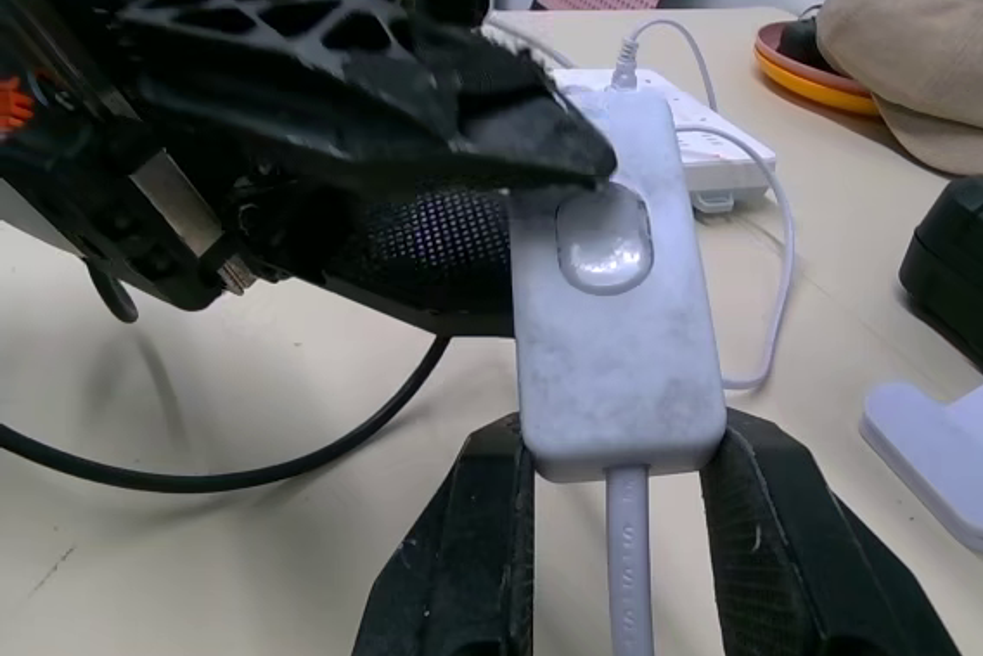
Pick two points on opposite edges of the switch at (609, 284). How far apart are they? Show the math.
Actual size ≈ 2.6 cm
Edges: (512, 293), (704, 276)
Apparent size = √((704 − 512)² + (293 − 276)²) = 193 px
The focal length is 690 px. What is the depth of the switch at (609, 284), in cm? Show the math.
Distance from the camera = focal length × actual size / apparent size = 690 × 2.6 / 193 = 9.3 cm
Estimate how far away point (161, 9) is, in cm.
8.7
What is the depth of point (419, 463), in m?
0.24
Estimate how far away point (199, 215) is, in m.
0.12
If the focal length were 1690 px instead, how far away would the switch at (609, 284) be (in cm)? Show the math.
Distance from the camera = focal length × actual size / apparent size = 1690 × 2.6 / 193 = 22.8 cm
